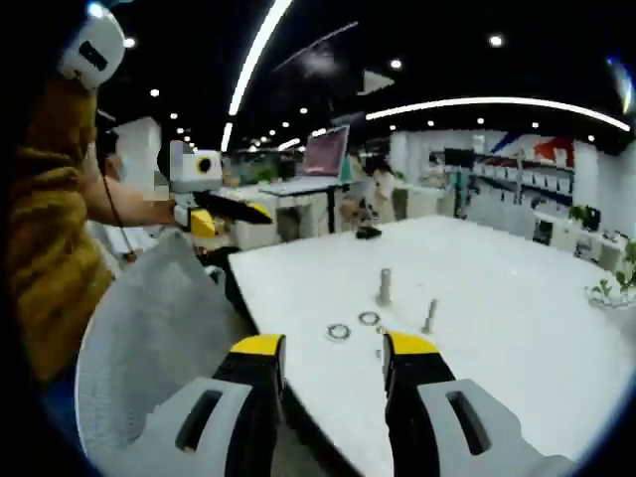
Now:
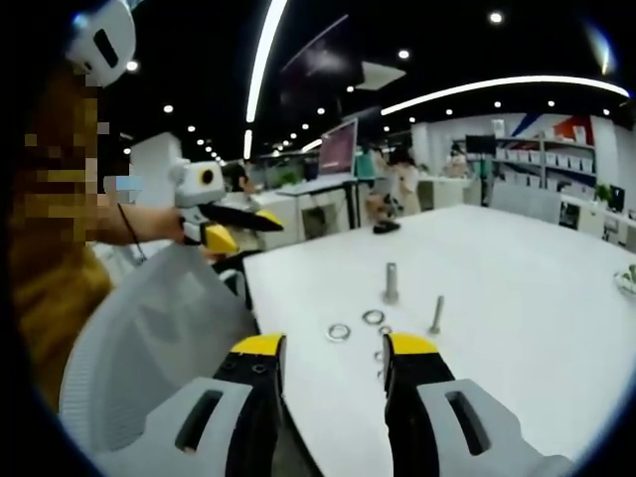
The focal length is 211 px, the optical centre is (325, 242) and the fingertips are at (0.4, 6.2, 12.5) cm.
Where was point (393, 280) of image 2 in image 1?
[386, 285]
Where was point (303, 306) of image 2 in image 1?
[295, 306]
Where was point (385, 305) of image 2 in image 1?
[378, 307]
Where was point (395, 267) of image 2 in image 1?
[388, 273]
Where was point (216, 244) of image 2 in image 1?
[198, 232]
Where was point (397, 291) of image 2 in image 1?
[389, 295]
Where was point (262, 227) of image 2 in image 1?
[255, 220]
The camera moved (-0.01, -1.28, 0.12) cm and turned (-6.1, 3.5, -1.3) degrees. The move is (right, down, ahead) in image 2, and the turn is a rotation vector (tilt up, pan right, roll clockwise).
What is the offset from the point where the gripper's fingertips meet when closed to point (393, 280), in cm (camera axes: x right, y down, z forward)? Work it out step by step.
Same point in image 1: (386, 285)
Lens distortion: too large to triangulate
Depth by eye: about 32.0 cm
Right of the camera: about 10.7 cm
Down from the camera: about 6.1 cm
Offset = (right, down, depth) - fingertips = (10.7, 6.1, 32.0) - (0.4, 6.2, 12.5) = (10.3, -0.1, 19.5) cm
Between the fingers? no
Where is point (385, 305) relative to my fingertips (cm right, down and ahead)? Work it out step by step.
Same point in image 1: (378, 307)
Lens distortion: too large to triangulate
Depth by eye: about 32.6 cm
Right of the camera: about 9.7 cm
Down from the camera: about 10.3 cm
Offset = (right, down, depth) - fingertips = (9.7, 10.3, 32.6) - (0.4, 6.2, 12.5) = (9.3, 4.1, 20.1) cm
Between the fingers? no
